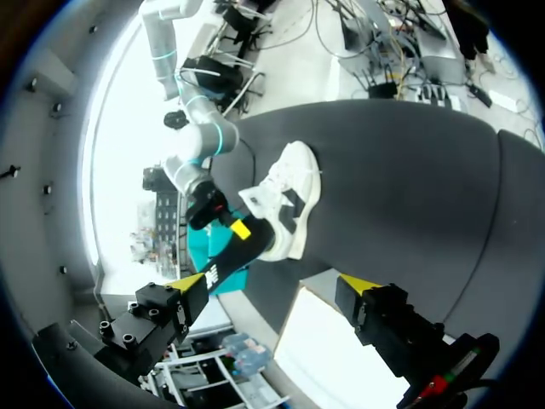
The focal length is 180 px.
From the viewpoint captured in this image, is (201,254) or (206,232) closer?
(201,254)

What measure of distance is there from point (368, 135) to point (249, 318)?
8.522 ft

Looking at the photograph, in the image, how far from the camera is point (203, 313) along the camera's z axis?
8.879 ft

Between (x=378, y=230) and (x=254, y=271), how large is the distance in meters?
0.464

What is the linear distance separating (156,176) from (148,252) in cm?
166.2

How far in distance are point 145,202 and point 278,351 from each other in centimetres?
308.4

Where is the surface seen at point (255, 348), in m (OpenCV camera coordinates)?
(-0.216, 1.788, 1.804)

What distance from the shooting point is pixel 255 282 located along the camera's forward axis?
61.2 cm

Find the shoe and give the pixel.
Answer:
[285, 198]

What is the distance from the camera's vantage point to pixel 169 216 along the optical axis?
2634 millimetres

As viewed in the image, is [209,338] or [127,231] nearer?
[209,338]

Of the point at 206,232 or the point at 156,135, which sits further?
the point at 156,135

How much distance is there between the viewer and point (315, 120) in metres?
0.401

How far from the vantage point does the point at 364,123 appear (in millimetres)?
297

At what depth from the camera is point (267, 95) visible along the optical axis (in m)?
1.882

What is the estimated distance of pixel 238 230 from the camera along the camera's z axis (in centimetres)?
38.3

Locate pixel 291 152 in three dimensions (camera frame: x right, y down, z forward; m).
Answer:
(0.042, -0.125, 0.387)

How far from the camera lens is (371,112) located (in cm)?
28.1
